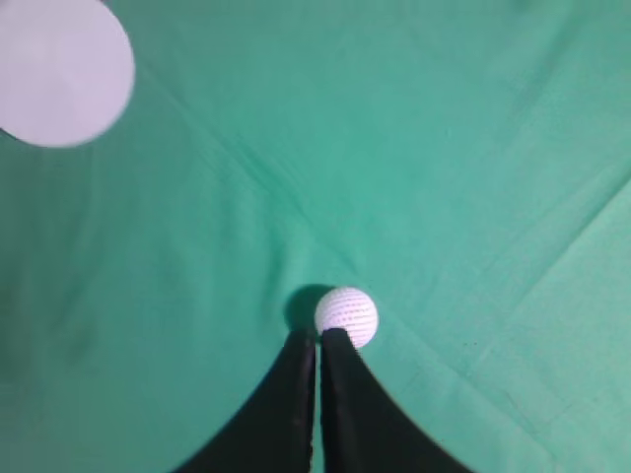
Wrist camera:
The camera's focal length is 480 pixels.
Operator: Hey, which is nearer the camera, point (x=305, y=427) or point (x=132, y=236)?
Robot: point (x=305, y=427)
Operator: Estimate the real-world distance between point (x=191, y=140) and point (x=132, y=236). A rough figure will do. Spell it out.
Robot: eight centimetres
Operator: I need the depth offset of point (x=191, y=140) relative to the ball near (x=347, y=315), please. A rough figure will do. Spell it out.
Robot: seven centimetres
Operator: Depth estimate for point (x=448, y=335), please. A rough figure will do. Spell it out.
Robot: thirty-three centimetres
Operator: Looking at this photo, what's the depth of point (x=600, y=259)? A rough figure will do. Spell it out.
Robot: thirty-four centimetres
